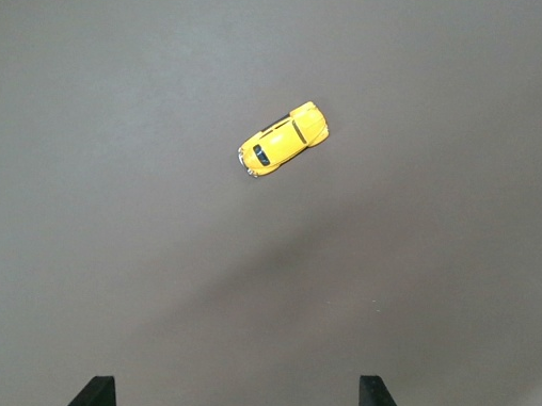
Camera-wise, the surface at 146,14 or the surface at 461,224, which is closer? Answer: the surface at 146,14
Tell me the distance between the surface at 447,359 and the surface at 456,29. Answer: 43.6 cm
Estimate the camera's range to the surface at 384,191. Answer: 52.8 cm
